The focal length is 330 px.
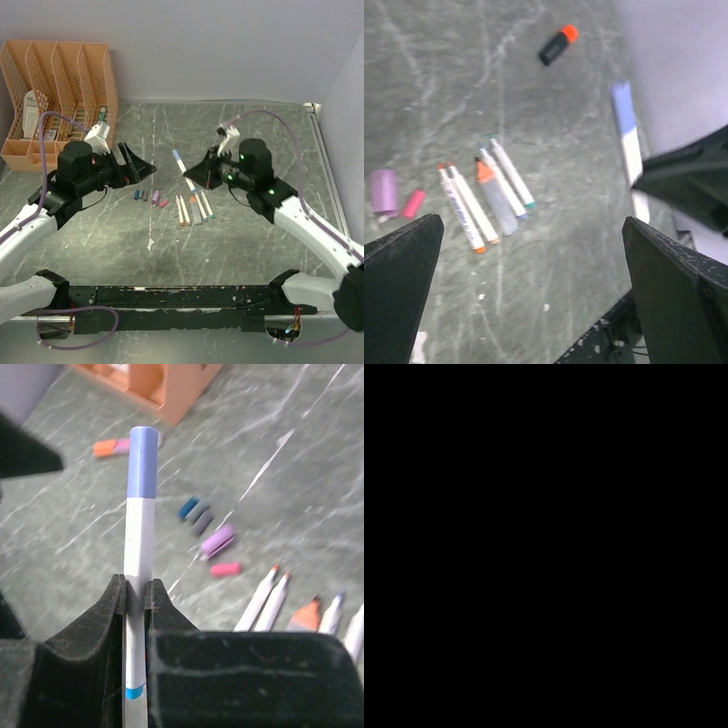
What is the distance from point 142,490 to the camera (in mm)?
140

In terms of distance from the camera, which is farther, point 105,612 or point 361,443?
point 361,443

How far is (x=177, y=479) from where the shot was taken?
0.44 m

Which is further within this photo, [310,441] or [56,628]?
[56,628]

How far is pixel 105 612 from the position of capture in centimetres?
9.8

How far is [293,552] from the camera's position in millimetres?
347

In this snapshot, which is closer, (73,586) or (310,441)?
(310,441)

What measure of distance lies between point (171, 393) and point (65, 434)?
0.798ft

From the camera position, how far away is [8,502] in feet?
1.93

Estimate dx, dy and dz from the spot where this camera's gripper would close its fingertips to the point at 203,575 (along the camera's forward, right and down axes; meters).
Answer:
(0.233, 0.042, 0.015)

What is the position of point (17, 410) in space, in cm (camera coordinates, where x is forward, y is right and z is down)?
(64.2, -33.6, -27.7)

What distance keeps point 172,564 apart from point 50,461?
0.20 meters

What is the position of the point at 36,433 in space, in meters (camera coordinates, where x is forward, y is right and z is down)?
(0.614, -0.283, -0.219)

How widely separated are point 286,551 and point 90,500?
0.30 meters

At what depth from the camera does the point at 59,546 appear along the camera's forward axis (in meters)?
0.49

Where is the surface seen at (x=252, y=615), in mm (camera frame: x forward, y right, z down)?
(338, 70, 70)

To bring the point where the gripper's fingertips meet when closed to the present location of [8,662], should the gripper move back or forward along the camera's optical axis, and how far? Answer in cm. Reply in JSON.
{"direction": "back", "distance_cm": 11.6}

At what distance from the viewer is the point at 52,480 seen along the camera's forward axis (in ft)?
1.81

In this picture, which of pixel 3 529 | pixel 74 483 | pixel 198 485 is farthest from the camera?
pixel 3 529

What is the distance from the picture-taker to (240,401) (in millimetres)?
431

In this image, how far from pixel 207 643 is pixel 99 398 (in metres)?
0.61

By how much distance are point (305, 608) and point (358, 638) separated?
0.05 m

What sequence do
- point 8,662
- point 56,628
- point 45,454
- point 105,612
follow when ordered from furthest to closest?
point 56,628 > point 45,454 > point 105,612 > point 8,662

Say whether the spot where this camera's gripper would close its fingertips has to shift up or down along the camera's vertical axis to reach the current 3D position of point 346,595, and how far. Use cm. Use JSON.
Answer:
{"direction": "down", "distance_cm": 2.7}

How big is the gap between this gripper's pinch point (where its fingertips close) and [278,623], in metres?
0.22

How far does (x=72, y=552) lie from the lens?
0.48 m

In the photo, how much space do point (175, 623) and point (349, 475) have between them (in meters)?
0.32
